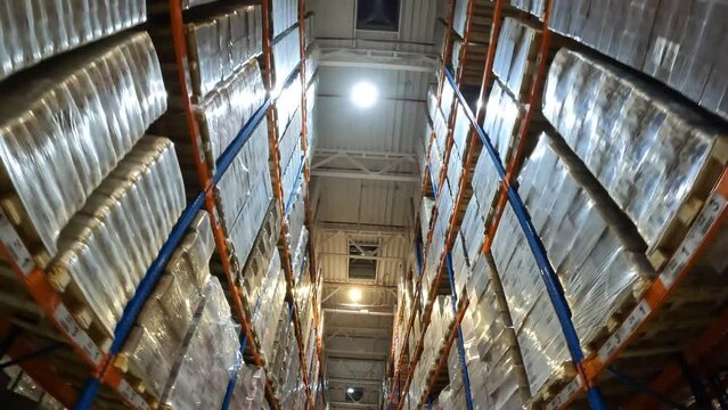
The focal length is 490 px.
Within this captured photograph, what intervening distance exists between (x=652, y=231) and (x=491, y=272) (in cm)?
301

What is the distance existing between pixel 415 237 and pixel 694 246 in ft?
36.7

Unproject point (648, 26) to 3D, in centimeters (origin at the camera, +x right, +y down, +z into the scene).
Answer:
(172, -108, 295)

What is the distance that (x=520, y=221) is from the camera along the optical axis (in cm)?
487

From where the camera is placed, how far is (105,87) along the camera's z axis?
3.12 meters

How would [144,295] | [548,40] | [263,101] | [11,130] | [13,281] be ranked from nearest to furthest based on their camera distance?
1. [11,130]
2. [13,281]
3. [144,295]
4. [548,40]
5. [263,101]

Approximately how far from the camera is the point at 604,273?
3256 mm

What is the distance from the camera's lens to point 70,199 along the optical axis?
2.74 metres

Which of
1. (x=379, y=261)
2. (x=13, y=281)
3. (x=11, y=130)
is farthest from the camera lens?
(x=379, y=261)

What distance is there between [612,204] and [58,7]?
366 cm

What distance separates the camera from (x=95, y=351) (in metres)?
3.10

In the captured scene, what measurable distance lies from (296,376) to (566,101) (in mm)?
9904

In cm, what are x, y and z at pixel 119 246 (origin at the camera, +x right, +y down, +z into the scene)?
(-166, 28, 331)

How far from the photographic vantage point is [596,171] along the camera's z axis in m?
3.44

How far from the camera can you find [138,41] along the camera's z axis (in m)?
3.61

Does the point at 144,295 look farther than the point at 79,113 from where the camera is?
Yes

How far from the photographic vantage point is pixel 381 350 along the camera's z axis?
69.1 feet

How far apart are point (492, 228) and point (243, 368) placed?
3.72m

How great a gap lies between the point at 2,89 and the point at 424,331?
8853 mm

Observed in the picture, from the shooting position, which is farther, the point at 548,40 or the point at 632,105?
the point at 548,40

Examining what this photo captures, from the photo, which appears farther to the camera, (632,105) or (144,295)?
(144,295)

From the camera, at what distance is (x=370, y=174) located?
13.5 meters

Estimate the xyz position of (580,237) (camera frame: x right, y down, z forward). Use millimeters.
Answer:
(1607, 241, 3625)
